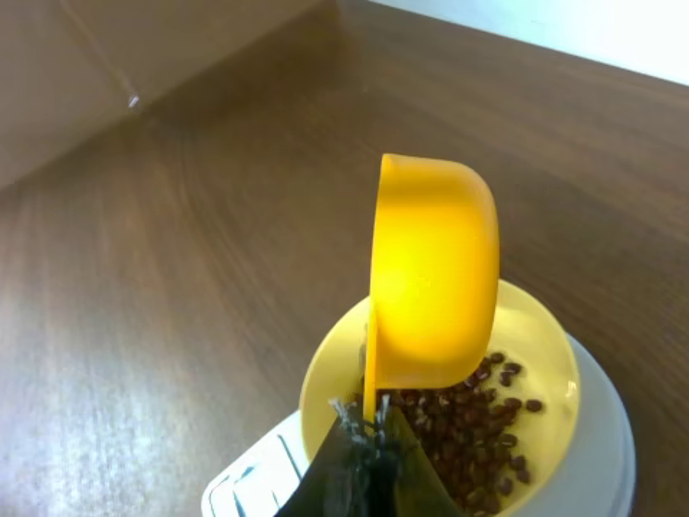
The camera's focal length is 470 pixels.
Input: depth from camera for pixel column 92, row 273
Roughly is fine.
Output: 52 centimetres
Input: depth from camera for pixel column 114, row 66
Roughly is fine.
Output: 78 centimetres
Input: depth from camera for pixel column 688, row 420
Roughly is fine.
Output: 22 centimetres
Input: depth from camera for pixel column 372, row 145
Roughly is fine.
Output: 49 centimetres
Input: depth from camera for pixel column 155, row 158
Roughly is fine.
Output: 66 centimetres
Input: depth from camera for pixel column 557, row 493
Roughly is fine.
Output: 19 centimetres
